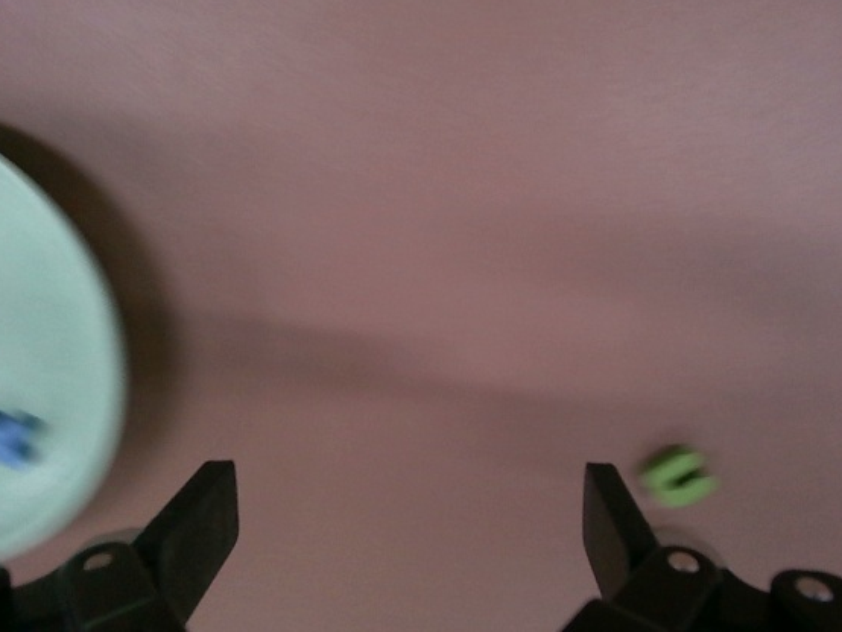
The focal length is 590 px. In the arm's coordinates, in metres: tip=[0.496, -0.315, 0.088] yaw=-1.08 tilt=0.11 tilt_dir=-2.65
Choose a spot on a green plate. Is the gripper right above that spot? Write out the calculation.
Green plate: pixel (38, 336)
Where the gripper would land: (423, 372)
Error right in the picture ≈ -0.164 m
Error up in the picture ≈ 0.022 m
Picture right, in the arm's axes = (cos(yaw), sin(yaw)) = (cos(-1.08), sin(-1.08)) = (0.471, -0.882)
Picture up, in the arm's axes = (-sin(yaw), cos(yaw)) = (0.882, 0.471)
Move = error right × picture right + error up × picture up = -0.164 × (0.471, -0.882) + 0.022 × (0.882, 0.471) = (-0.058, 0.155) m
Goal = tip + move = (0.496, -0.315) + (-0.058, 0.155) = (0.438, -0.160) m
Length of the move = √((-0.058)² + 0.155²) = 0.165 m
Lined up (within 0.02 m)? 0.165 ≥ 0.02, so no
